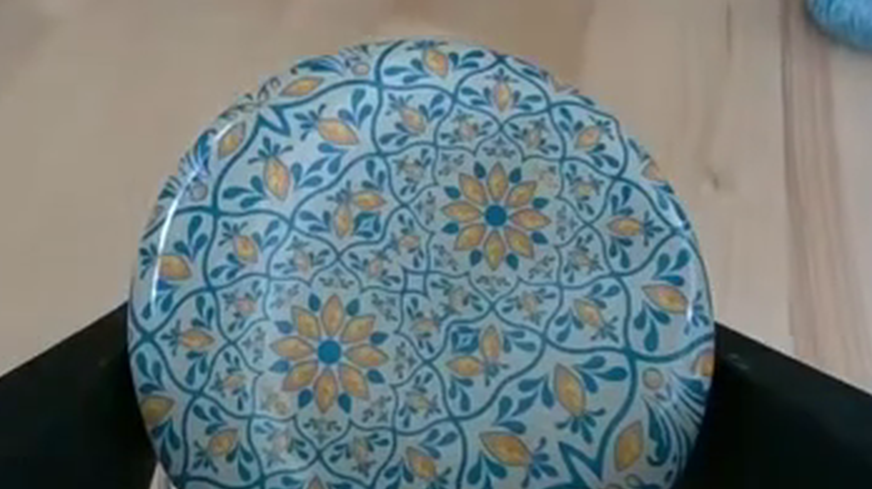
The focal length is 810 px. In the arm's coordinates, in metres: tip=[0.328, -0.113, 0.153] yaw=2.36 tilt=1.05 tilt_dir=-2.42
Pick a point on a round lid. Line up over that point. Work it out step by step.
Round lid: pixel (424, 324)
Spot straight below the gripper: (400, 335)
Offset right in the picture ≈ -0.003 m
Offset up in the picture ≈ -0.013 m
Picture right, in the arm's axes = (cos(yaw), sin(yaw)) = (cos(2.36), sin(2.36)) = (-0.710, 0.704)
Picture up, in the arm's axes = (-sin(yaw), cos(yaw)) = (-0.704, -0.710)
Move = offset right × picture right + offset up × picture up = -0.003 × (-0.710, 0.704) + (-0.013) × (-0.704, -0.710) = (0.011, 0.007) m
Target = tip + move = (0.328, -0.113) + (0.011, 0.007) = (0.339, -0.106) m
Distance to move = √(0.011² + 0.007²) = 0.013 m
Lined up before the move (within 0.02 m)? 0.013 < 0.02, so yes
